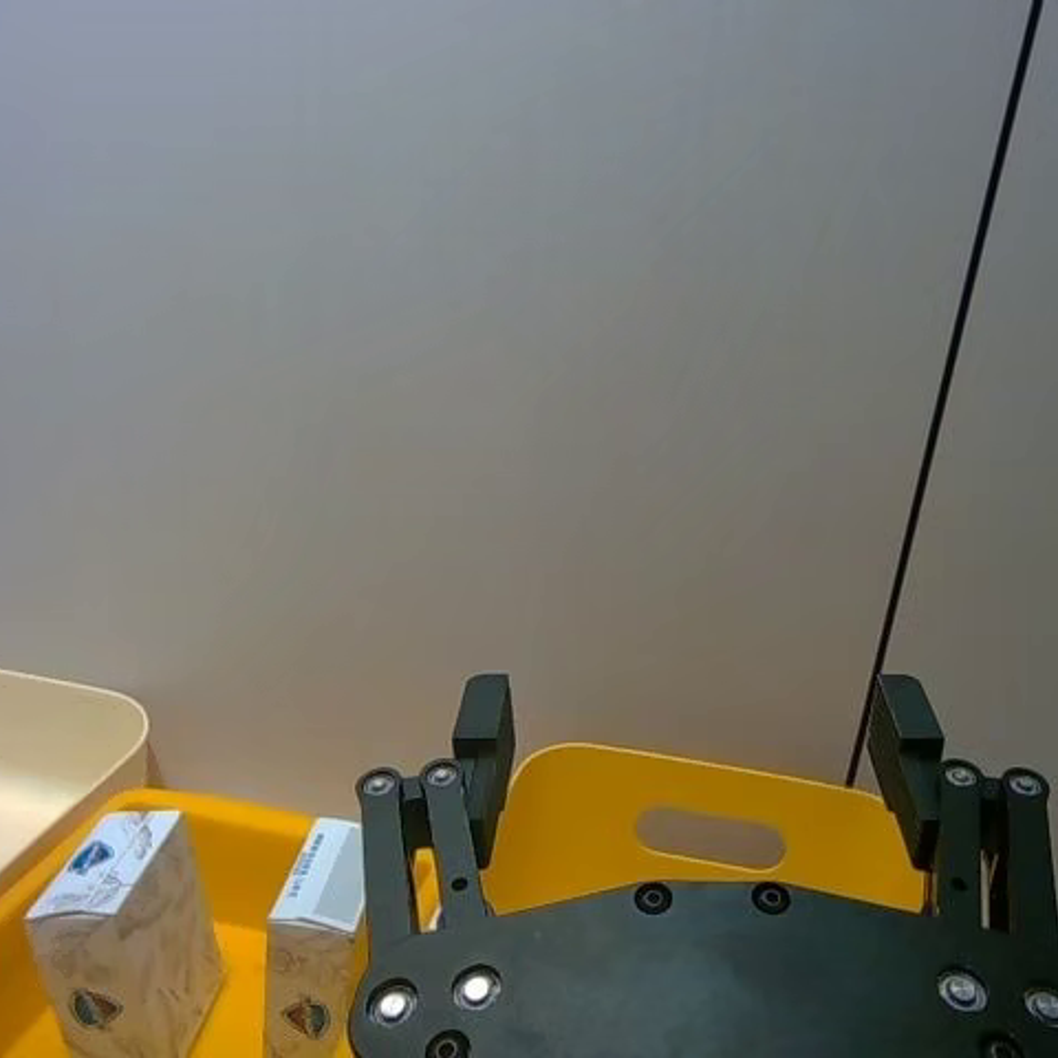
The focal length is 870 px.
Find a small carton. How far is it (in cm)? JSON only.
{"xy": [120, 926], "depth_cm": 33.2}
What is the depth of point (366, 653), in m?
0.478
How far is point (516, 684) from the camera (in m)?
0.473
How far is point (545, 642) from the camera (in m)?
0.462
